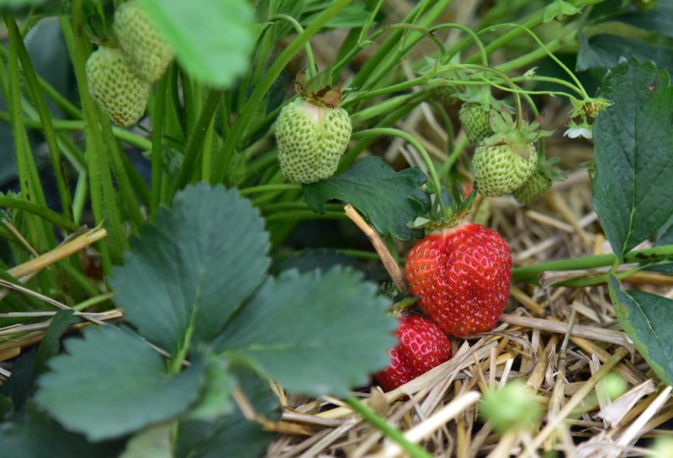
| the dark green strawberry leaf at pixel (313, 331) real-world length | 55 millimeters |
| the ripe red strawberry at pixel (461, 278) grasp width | 39 millimeters |
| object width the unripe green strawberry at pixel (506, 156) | 22 millimeters |
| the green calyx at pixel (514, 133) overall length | 22 millimeters |
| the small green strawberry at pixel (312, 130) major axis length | 40 millimeters |
